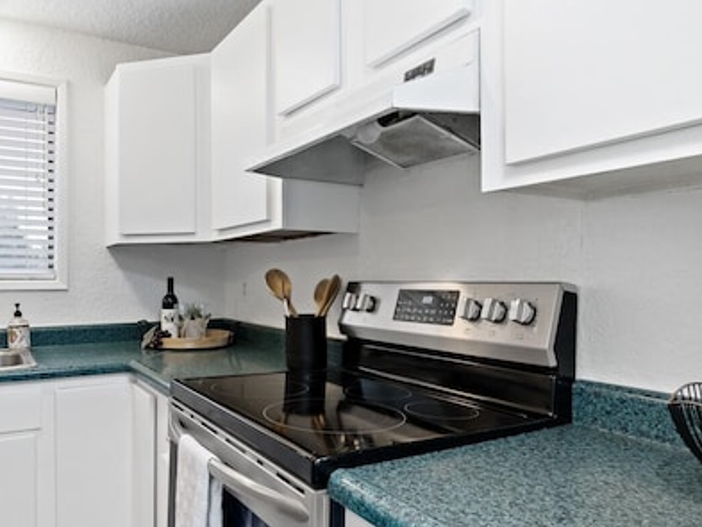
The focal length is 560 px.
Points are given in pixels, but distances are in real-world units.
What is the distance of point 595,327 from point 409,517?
704 millimetres

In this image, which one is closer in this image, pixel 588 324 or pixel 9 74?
pixel 588 324

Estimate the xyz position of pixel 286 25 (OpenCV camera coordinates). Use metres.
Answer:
(-0.20, -0.70, 1.66)

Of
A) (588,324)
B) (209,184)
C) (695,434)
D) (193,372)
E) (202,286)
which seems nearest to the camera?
(695,434)

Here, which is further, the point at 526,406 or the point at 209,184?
the point at 209,184

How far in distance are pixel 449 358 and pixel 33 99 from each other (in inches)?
84.2

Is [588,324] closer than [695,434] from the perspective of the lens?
No

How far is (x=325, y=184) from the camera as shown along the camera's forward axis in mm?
1871

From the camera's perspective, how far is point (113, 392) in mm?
1962

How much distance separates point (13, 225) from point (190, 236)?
2.79ft

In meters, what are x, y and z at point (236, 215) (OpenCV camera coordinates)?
(-0.42, -0.17, 1.99)

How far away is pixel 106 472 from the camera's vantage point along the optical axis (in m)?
1.94

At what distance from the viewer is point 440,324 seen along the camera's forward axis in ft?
4.94

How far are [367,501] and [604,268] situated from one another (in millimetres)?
745

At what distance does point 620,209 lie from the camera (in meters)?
1.22

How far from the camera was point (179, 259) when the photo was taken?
9.07ft

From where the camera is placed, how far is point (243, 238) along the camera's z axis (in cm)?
219

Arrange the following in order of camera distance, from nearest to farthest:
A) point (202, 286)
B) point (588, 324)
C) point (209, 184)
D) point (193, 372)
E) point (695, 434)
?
point (695, 434) → point (588, 324) → point (193, 372) → point (209, 184) → point (202, 286)

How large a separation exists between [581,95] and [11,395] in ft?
6.06

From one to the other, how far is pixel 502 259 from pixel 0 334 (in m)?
2.04

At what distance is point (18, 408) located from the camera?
5.83 ft

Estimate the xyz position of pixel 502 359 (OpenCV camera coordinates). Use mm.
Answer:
(345, 223, 1347)

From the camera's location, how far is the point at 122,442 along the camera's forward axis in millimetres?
1971
